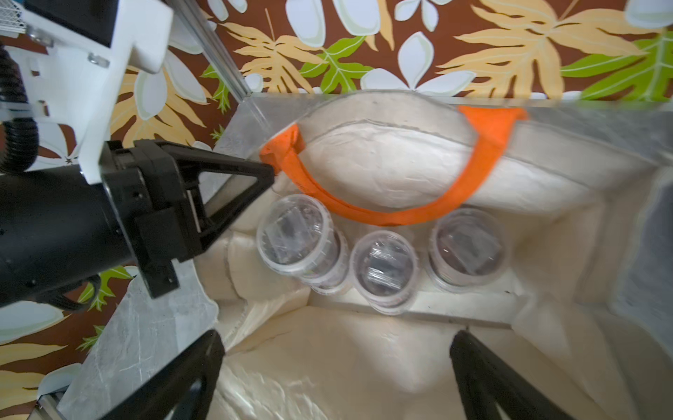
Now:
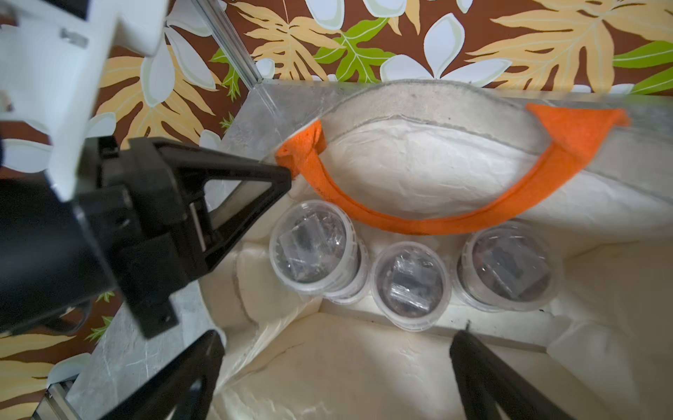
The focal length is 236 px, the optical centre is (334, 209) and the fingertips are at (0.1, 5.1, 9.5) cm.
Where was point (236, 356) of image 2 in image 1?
[228, 327]
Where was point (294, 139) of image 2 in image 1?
[275, 140]
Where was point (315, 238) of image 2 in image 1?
[297, 227]
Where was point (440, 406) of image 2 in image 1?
[417, 380]
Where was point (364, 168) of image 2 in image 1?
[341, 168]
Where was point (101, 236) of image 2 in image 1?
[121, 206]
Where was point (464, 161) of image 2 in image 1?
[422, 156]
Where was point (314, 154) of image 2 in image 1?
[293, 153]
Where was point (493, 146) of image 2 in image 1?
[441, 142]
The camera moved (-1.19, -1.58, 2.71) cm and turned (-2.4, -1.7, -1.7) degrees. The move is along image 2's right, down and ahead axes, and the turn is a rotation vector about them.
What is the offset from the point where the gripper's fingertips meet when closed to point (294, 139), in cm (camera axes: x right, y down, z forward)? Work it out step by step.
Match in image 1: (275, 140)
Lens distortion: small, but non-square pixels can throw off triangulation
Depth by eye ≈ 15.4 cm
Right of the camera ≈ -2.6 cm
Down from the camera ≈ -4.2 cm
From the fingertips = (right, down, depth) − fingertips = (-2.6, -4.2, 15.4) − (0.1, 5.1, 9.5) = (-2.7, -9.3, 5.9) cm
Between the fingers? no
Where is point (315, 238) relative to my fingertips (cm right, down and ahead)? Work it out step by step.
Match in image 1: (297, 227)
Lens distortion: small
Without the rotation = (297, 227) rotated by (2.4, 1.7, 1.7) degrees = (304, 216)
Disparity in y = 216 − 238 = -22 px
Pixels from centre = 216 − 209 = 7 px
Depth = (focal length × move down − pixels from centre × move ahead) ÷ disparity = (236 × (-1.58) − 7 × 2.71) ÷ (-22) = (-372.88 − 18.97) ÷ (-22) = -391.85 ÷ (-22) = 17.8 cm
Right of the camera ≈ -1.5 cm
Down from the camera ≈ 2.0 cm
From the fingertips = (right, down, depth) − fingertips = (-1.5, 2.0, 17.8) − (0.1, 5.1, 9.5) = (-1.6, -3.1, 8.3) cm
Between the fingers? no
